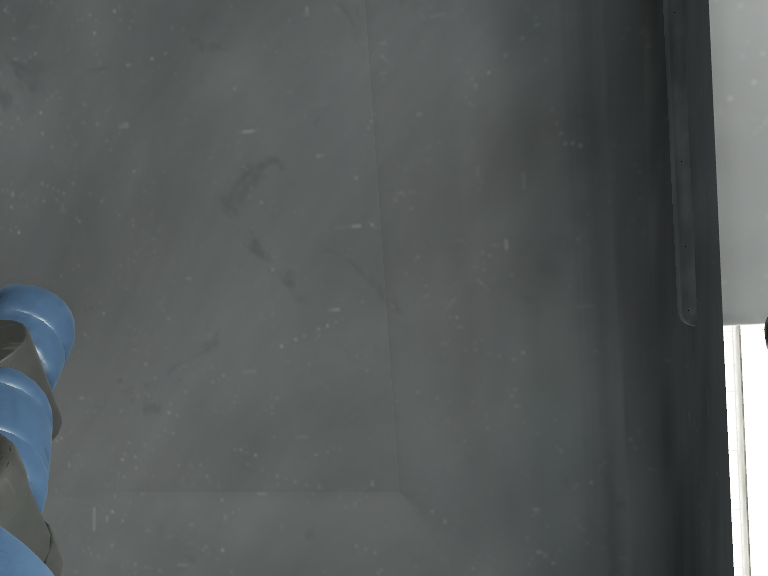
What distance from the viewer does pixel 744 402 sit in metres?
4.477

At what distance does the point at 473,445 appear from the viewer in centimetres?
23.0

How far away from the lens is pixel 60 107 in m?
0.257

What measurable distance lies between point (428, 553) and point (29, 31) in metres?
0.243

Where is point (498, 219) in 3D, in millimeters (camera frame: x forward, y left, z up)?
(222, -37, 22)

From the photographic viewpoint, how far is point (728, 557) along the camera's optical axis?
0.159m

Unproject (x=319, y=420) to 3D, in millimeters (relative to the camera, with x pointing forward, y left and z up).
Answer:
(245, 23, -48)

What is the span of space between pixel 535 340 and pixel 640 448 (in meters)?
0.045

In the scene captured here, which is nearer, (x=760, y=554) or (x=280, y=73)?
(x=280, y=73)

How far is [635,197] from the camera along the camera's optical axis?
7.82 inches

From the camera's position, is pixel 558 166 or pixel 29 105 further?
pixel 29 105

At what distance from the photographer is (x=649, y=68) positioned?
0.191 m

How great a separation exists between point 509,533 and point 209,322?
0.424 ft

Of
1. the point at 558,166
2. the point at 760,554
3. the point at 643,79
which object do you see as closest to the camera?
the point at 643,79

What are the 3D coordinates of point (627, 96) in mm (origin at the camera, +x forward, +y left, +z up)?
(198, -71, 56)

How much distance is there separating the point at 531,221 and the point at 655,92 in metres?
0.052

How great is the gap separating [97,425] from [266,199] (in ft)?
0.363

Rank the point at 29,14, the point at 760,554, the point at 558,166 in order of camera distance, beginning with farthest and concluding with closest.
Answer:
the point at 760,554 → the point at 29,14 → the point at 558,166

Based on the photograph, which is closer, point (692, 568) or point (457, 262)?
point (692, 568)

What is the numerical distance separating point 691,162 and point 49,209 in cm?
22.4

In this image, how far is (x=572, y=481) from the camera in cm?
22.0

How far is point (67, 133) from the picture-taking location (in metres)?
0.257

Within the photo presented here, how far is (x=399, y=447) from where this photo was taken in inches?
9.45
